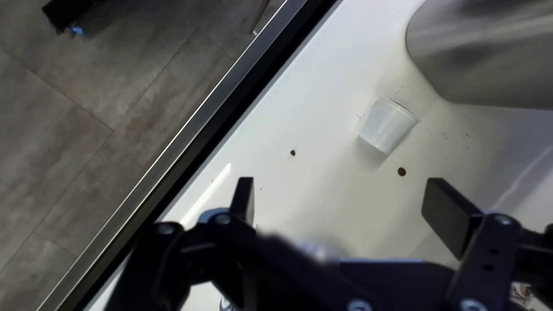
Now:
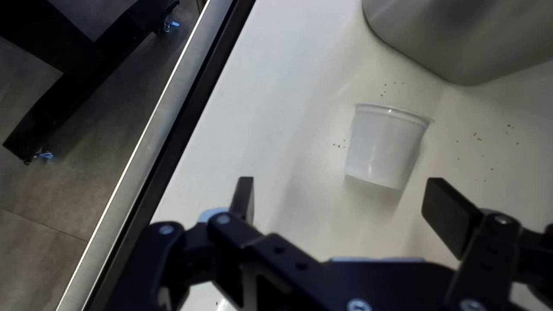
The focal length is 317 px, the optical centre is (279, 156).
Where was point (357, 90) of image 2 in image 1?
[383, 85]
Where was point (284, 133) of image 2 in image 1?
[329, 99]
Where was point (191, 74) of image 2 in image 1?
[275, 35]
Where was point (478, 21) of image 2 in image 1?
[466, 75]
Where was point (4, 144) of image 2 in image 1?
[43, 8]
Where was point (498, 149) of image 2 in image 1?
[454, 148]
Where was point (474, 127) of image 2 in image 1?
[445, 129]
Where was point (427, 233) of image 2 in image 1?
[392, 184]
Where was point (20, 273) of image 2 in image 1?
[36, 130]
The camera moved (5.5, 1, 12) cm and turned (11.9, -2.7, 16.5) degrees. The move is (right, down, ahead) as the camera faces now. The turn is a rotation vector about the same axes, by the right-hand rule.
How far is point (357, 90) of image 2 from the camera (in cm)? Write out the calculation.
Match in image 1: (383, 85)
Lens distortion: small
Corrected for the turn = (383, 85) rotated by (-11.9, 2.7, -16.5) degrees = (381, 123)
Shift in y = 123 - 90 = 33 px
Pixels from centre = 123 - 156 = -33 px
Depth = (focal length × move down - pixels from centre × move ahead) / shift = (317 × 1 - (-33) × 12) / 33 = (317 - (-396)) / 33 = 713 / 33 = 21.6 cm
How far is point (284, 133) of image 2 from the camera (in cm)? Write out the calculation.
Match in image 1: (329, 99)
Lens distortion: small
Corrected for the turn = (329, 99) rotated by (-11.9, 2.7, -16.5) degrees = (334, 151)
Shift in x = 334 - 284 = 50 px
Pixels from centre = 334 - 279 = 55 px
Depth = (focal length × move right - pixels from centre × move ahead) / shift = (317 × 5.5 - 55 × 12) / 50 = (1743.5 - 660) / 50 = 1083.5 / 50 = 21.7 cm
